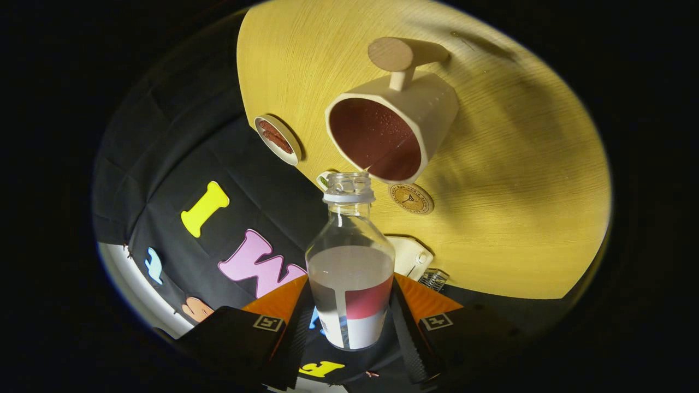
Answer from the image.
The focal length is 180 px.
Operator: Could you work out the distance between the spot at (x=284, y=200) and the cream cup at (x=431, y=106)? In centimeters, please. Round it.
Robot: Approx. 68 centimeters
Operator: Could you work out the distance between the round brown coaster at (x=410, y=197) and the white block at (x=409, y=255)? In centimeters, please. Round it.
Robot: Approx. 18 centimeters
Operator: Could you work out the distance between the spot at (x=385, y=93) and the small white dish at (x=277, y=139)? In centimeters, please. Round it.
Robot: Approx. 49 centimeters
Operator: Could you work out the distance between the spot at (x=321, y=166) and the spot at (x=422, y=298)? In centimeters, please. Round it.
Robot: Approx. 50 centimeters
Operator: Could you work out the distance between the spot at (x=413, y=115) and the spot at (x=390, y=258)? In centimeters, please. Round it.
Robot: Approx. 10 centimeters
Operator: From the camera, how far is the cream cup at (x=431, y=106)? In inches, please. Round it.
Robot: Approx. 4 inches
